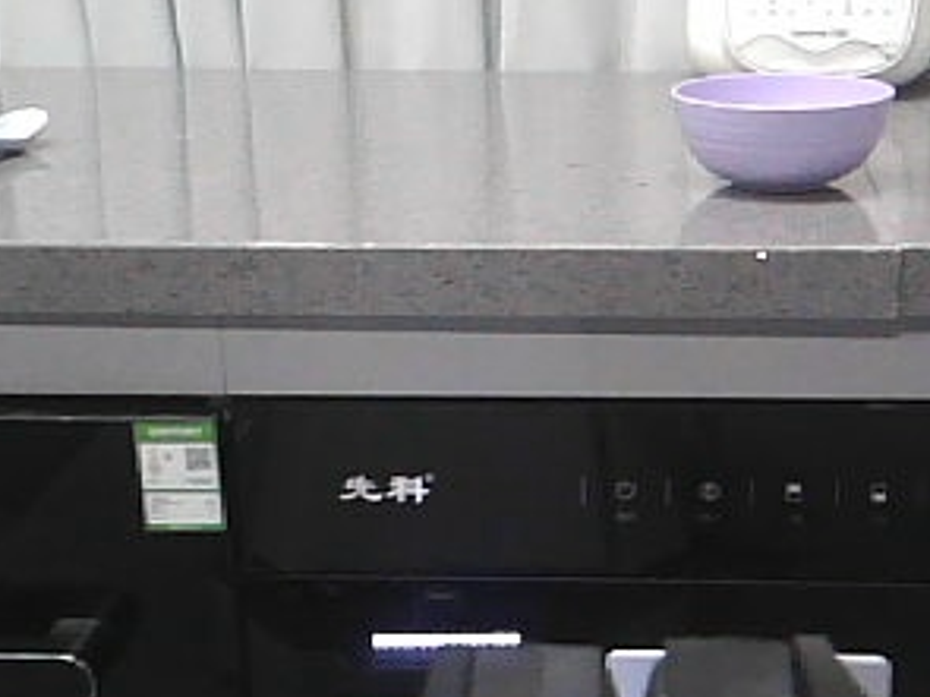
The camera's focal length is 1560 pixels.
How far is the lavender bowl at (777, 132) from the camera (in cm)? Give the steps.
Actual size ≈ 11.4 cm
Endpoints: (685, 132), (881, 132)
Size in pixels = 881 - 685 = 196 px
Distance from the camera = focal length * actual size / size in pixels = 1560 * 11.4 / 196 = 90.7 cm
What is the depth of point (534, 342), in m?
0.855
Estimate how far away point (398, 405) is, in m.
0.872
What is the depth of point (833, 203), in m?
0.918
